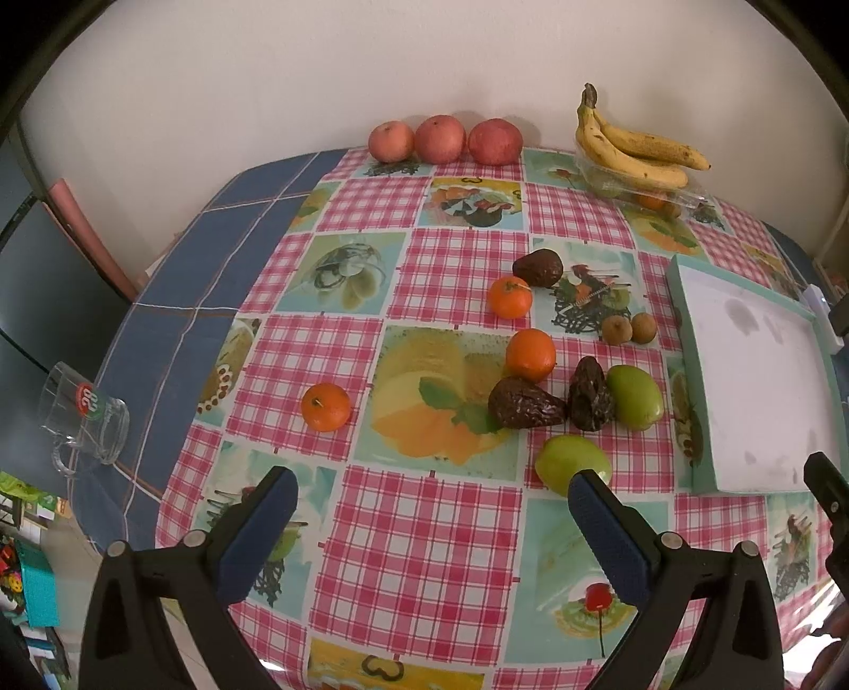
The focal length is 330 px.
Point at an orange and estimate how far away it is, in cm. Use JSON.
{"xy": [531, 353], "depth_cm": 21.3}
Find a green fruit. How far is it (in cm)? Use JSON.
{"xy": [564, 456], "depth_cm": 17.8}
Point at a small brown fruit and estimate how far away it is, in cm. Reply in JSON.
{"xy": [643, 324], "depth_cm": 22.7}
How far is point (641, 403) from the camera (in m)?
0.19
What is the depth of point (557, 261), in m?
0.26
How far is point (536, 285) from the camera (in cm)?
27.0
